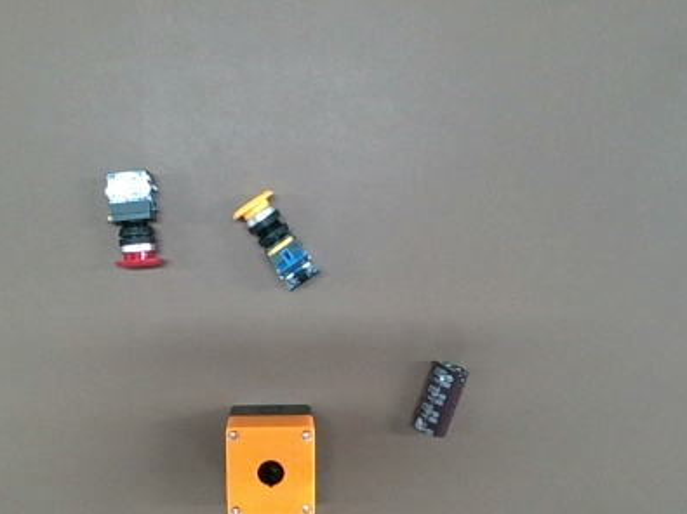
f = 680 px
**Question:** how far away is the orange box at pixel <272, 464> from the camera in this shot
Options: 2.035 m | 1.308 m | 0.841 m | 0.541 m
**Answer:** 0.541 m

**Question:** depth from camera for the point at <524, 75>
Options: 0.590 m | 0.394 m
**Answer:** 0.590 m

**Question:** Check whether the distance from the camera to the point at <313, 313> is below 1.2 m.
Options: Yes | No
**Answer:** Yes

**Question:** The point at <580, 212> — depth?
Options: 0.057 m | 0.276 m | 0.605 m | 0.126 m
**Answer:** 0.605 m

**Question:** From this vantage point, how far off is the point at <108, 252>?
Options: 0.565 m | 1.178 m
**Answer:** 0.565 m

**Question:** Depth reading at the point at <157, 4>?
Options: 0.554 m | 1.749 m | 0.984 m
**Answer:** 0.554 m

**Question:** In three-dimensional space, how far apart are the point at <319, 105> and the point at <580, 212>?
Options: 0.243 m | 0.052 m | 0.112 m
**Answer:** 0.243 m

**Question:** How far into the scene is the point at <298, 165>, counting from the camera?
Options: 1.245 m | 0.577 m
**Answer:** 0.577 m

